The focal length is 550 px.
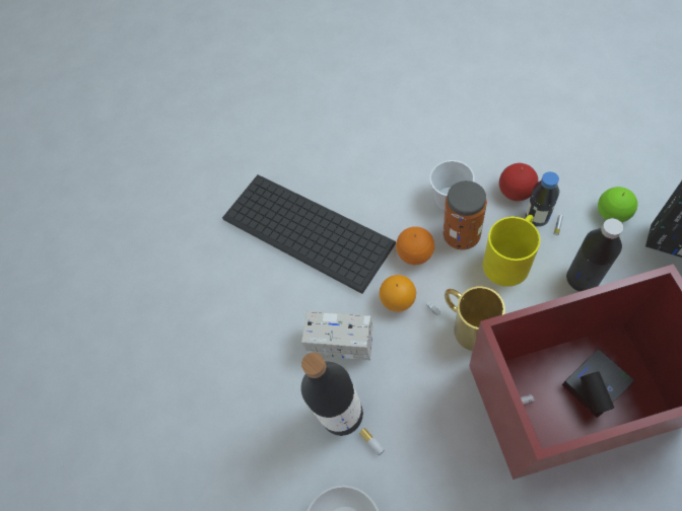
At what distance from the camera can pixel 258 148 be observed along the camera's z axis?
4.264ft

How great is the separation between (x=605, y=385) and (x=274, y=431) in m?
0.566

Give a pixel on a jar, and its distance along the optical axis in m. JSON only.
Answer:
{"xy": [464, 214], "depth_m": 0.992}

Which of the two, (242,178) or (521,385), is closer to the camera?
(521,385)

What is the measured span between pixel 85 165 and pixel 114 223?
0.200 meters

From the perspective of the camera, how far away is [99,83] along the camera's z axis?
147.2 cm

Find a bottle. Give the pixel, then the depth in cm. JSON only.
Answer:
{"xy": [543, 199], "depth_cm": 103.0}

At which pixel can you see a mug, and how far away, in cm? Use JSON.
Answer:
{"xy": [473, 311], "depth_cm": 103.7}

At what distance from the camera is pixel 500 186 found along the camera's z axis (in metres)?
1.119

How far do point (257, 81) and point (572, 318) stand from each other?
37.49 inches

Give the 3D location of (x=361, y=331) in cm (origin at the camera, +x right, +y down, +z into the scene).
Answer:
(3.7, 13.3, 97.6)

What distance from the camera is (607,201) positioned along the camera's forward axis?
1055 mm

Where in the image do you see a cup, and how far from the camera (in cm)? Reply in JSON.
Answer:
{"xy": [448, 177], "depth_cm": 115.6}

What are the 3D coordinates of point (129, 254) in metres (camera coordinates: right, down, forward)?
(-0.454, -0.001, 1.205)

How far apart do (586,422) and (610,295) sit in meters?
0.243

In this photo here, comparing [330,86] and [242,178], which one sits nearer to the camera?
[242,178]

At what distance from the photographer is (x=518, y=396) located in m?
0.748

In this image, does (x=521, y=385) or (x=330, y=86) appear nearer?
(x=521, y=385)

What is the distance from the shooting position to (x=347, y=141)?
4.187 feet

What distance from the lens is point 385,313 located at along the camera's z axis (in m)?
1.065

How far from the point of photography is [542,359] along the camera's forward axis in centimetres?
98.2
